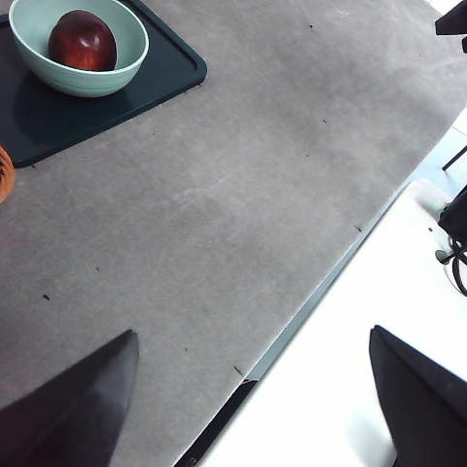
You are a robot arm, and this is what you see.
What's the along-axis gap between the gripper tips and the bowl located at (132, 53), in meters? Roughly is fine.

I'd say 0.38 meters.

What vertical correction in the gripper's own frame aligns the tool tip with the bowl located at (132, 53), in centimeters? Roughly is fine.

Shift 8 centimeters up.

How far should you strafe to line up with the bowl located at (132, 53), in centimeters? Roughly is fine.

Just about 12 centimeters left.

